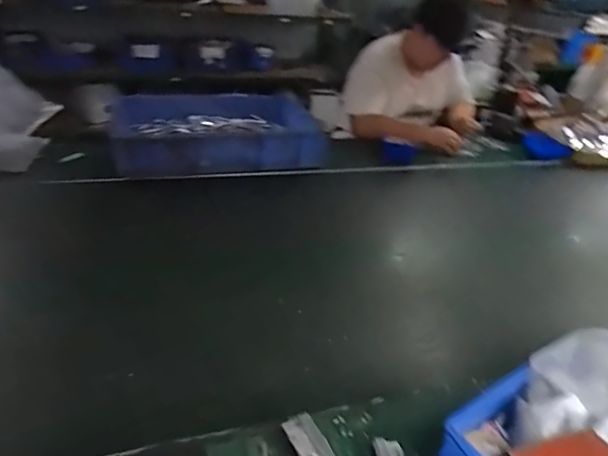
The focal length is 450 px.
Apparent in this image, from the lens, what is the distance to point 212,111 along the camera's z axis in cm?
154.2

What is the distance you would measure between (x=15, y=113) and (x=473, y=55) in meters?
1.86

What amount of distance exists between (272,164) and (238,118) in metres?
0.33

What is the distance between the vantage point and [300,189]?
1.32 meters

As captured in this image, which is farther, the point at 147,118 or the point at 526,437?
the point at 147,118

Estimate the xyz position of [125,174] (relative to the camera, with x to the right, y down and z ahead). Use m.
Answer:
(-0.466, -0.140, 1.171)

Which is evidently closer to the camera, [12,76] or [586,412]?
[586,412]

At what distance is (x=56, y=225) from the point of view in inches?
41.46

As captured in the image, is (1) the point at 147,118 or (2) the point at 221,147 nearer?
(2) the point at 221,147

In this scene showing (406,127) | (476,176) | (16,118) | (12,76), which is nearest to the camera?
(12,76)

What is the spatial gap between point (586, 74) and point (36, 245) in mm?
2248

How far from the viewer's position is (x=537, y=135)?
1776 millimetres

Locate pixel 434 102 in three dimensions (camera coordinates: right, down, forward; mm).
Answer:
(514, -492, 1755)

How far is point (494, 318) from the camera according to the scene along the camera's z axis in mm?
1494

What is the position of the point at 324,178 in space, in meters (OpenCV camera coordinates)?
(0.062, -0.148, 1.343)

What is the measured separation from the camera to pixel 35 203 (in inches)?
41.26

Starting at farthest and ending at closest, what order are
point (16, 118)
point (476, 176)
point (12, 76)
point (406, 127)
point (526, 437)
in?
point (406, 127) > point (476, 176) > point (16, 118) > point (12, 76) > point (526, 437)

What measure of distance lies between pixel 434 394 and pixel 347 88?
1389 millimetres

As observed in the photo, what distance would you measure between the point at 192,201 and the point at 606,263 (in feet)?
4.31

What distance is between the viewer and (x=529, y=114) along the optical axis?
184.7 centimetres

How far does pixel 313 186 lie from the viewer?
132.4cm

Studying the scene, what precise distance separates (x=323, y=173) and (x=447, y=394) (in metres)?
0.83

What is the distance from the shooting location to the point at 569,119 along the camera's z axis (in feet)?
6.00
